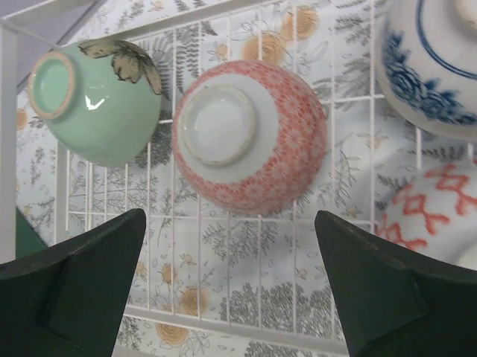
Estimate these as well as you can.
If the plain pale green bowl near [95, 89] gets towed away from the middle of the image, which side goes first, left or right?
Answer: Left.
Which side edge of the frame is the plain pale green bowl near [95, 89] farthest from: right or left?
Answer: Right.
